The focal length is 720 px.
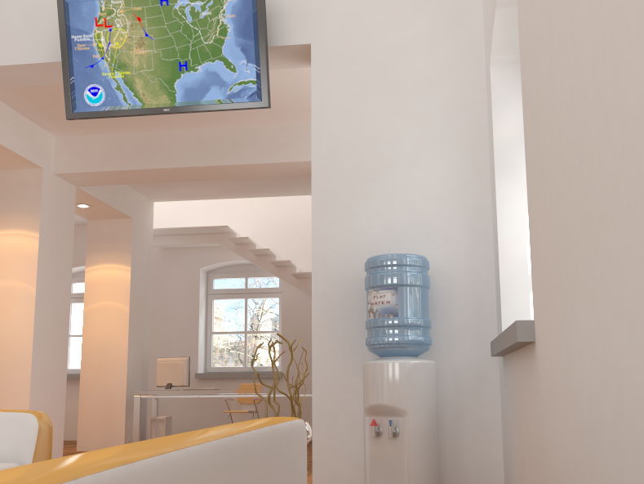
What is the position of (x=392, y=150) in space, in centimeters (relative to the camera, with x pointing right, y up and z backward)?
(44, 57, -459)

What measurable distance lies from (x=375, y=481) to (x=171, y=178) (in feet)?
15.8

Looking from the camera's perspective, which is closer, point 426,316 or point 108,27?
point 426,316

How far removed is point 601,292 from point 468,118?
3098 millimetres

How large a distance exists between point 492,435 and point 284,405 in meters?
6.90

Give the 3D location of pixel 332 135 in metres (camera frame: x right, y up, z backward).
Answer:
(0.07, 0.68, -4.67)

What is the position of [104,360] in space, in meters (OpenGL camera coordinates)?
(-2.79, -1.53, -9.31)

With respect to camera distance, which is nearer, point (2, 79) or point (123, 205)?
point (2, 79)

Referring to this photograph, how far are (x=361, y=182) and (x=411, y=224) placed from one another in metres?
0.42

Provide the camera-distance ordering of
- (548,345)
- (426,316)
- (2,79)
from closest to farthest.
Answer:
(548,345)
(426,316)
(2,79)

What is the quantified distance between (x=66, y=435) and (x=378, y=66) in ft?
28.8

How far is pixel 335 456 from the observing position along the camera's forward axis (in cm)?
427

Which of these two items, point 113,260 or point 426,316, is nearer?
point 426,316

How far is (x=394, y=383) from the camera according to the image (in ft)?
12.6

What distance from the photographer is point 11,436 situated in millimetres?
3435

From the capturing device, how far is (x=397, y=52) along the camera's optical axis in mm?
4715

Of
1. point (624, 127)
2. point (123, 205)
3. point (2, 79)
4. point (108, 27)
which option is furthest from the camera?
point (123, 205)

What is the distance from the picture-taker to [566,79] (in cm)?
196

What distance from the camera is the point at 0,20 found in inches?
206

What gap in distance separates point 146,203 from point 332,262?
6168 millimetres

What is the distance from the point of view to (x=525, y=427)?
9.99 feet

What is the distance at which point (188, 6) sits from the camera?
4.75 metres

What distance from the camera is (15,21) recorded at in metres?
5.20
